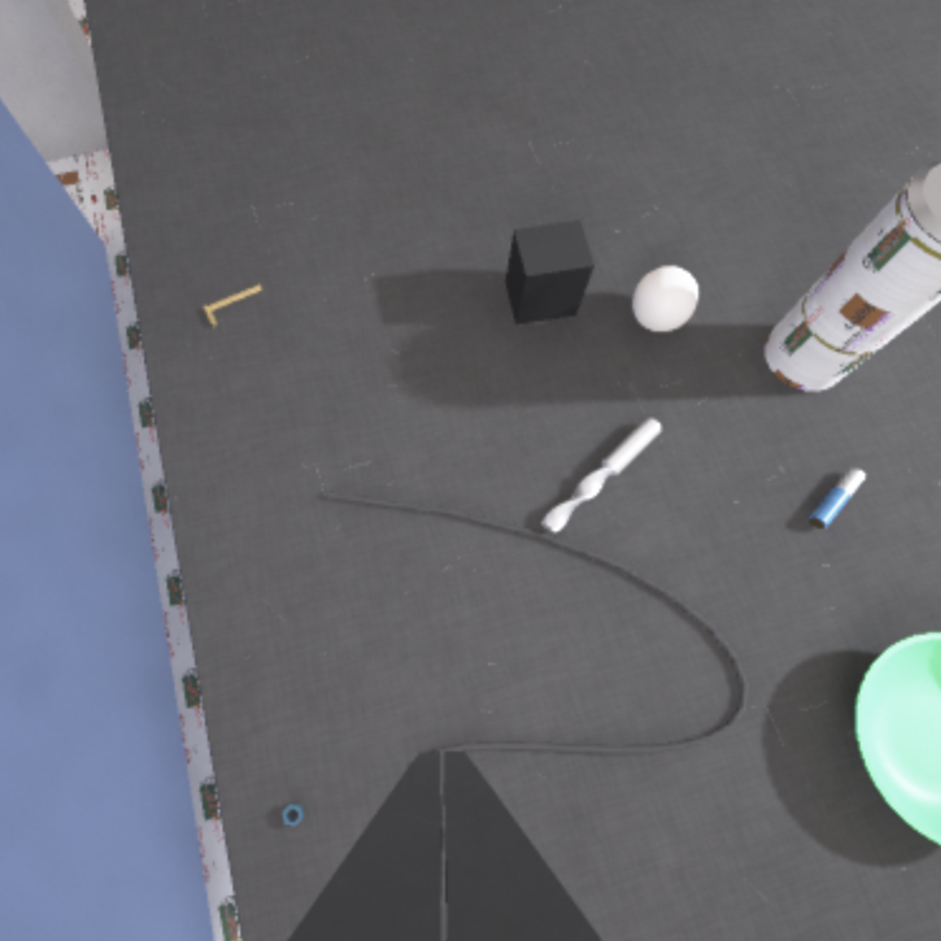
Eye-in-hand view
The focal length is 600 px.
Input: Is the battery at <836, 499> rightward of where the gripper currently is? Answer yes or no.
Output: Yes.
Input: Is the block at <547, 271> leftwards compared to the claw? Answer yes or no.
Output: No.
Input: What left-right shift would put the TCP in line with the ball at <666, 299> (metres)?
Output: Right: 0.141 m.
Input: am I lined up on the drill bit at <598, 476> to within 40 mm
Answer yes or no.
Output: No.
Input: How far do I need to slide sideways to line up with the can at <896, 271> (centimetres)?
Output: Right: 22.4 cm.
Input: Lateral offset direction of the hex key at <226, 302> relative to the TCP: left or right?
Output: Left.
